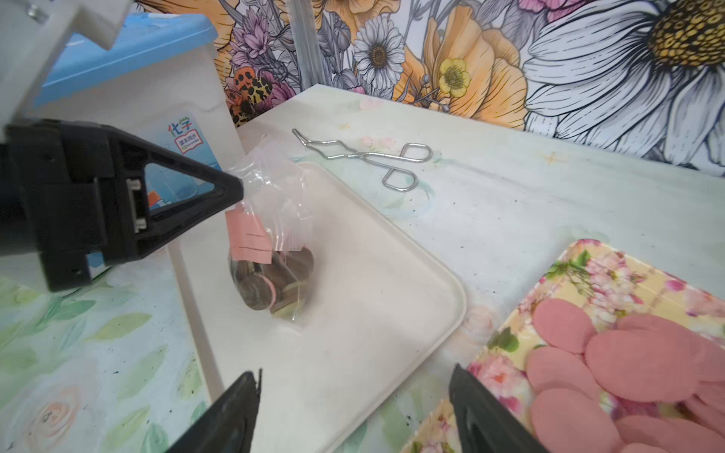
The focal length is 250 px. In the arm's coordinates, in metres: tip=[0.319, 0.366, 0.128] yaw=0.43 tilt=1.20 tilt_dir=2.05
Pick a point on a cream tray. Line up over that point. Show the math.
Cream tray: at (392, 294)
Going straight down, the gripper lands at: (377, 428)
Gap right in the image: about 0.019 m
Gap up in the image: about 0.098 m
Image right, in the arm's axes = (cos(yaw), sin(yaw)) = (cos(0.43), sin(0.43)) = (0.909, 0.417)
Image up, in the arm's axes = (-sin(yaw), cos(yaw)) = (-0.417, 0.909)
Move = gap right * image right + gap up * image up = 0.019 * (0.909, 0.417) + 0.098 * (-0.417, 0.909) = (-0.024, 0.097) m
New position = tip + move = (0.319, 0.366) + (-0.024, 0.097) = (0.295, 0.463) m
Distance to move = sqrt((-0.024)^2 + 0.097^2) = 0.100 m
Already lined up (within 0.02 m)? 0.100 >= 0.02, so no
